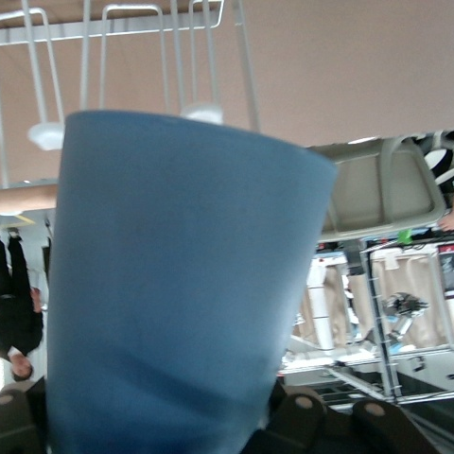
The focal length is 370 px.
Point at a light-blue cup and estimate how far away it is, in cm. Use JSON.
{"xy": [188, 221], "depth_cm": 7.7}
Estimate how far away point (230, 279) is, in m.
0.08
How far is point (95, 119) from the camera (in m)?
0.08
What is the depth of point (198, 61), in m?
0.37
